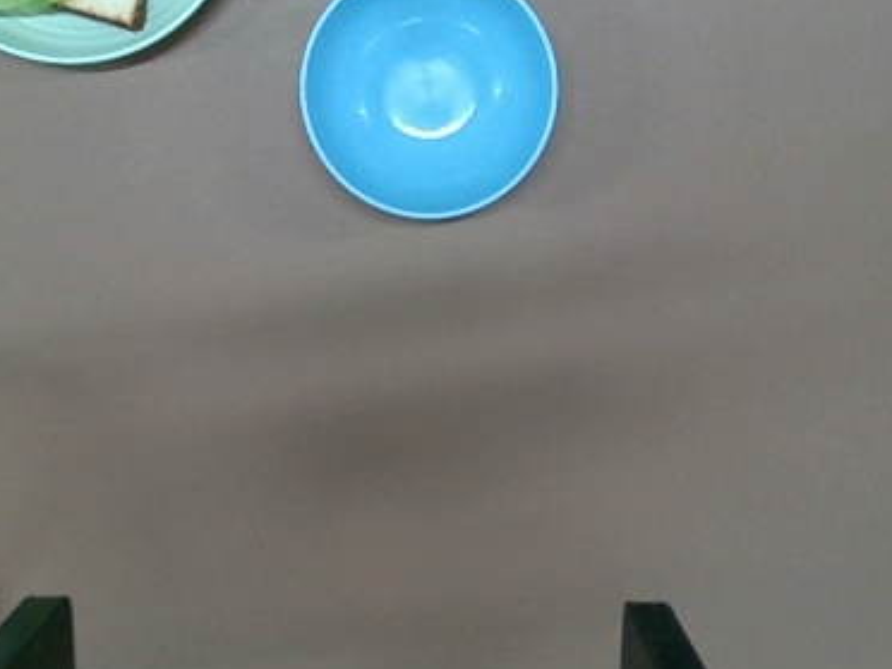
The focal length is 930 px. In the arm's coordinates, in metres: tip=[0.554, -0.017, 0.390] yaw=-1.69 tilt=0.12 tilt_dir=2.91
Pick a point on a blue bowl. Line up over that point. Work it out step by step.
Blue bowl: pixel (432, 63)
Spot straight below the gripper: (402, 237)
Gap right in the picture: about 0.020 m
Gap up in the picture: about 0.100 m
Picture right, in the arm's axes = (cos(yaw), sin(yaw)) = (cos(-1.69), sin(-1.69)) = (-0.119, -0.993)
Picture up, in the arm's axes = (-sin(yaw), cos(yaw)) = (0.993, -0.119)
Move = gap right * picture right + gap up * picture up = 0.020 * (-0.119, -0.993) + 0.100 * (0.993, -0.119) = (0.097, -0.032) m
New position = tip + move = (0.554, -0.017) + (0.097, -0.032) = (0.651, -0.049) m
Distance to move = sqrt(0.097^2 + (-0.032)^2) = 0.102 m
Lined up before moving (within 0.02 m)? 0.102 >= 0.02, so no
